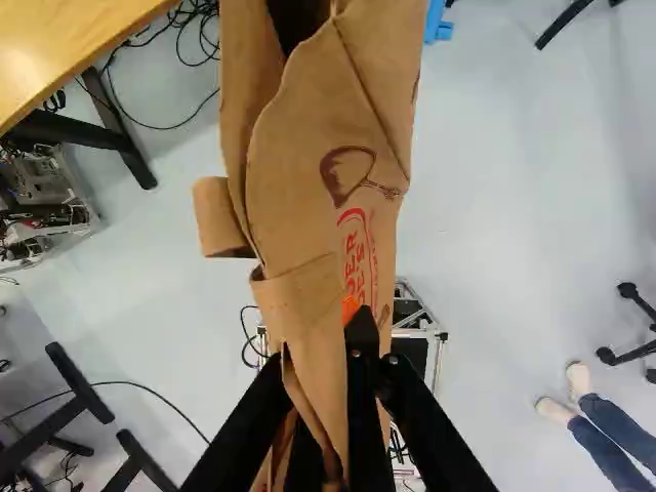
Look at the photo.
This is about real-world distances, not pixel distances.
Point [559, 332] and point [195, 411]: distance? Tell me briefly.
About 209 cm apart.
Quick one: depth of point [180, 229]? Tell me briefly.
122 cm or so.
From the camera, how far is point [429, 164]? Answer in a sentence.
That's 112 cm.
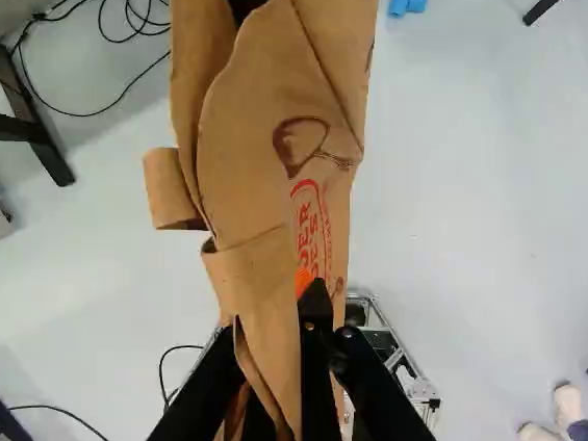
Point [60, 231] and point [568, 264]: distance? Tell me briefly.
About 217 cm apart.
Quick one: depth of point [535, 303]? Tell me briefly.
107 cm or so.
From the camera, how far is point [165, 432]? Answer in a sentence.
That's 8 cm.
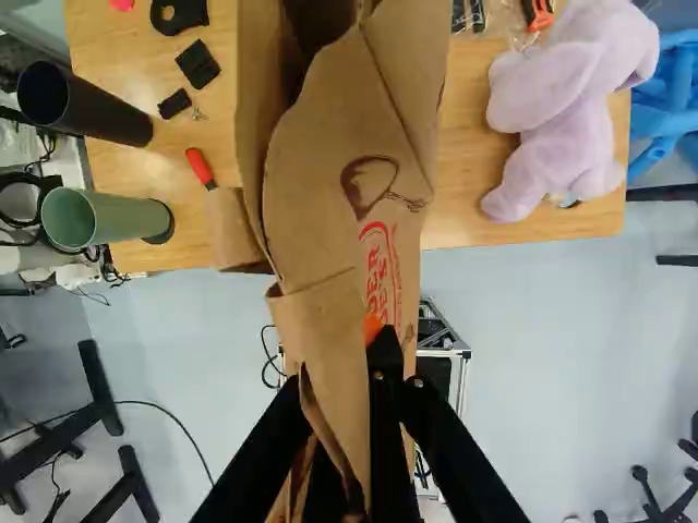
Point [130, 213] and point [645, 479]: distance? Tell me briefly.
About 256 cm apart.
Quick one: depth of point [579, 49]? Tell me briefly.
30 cm or so.
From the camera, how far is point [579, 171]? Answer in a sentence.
That's 38 cm.
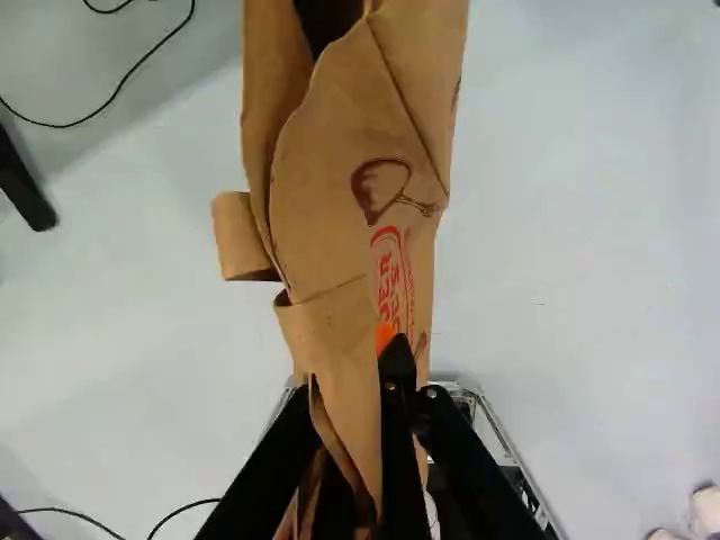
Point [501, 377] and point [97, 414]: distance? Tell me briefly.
About 134 cm apart.
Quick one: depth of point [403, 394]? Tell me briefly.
13 cm or so.
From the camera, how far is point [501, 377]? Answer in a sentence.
That's 84 cm.
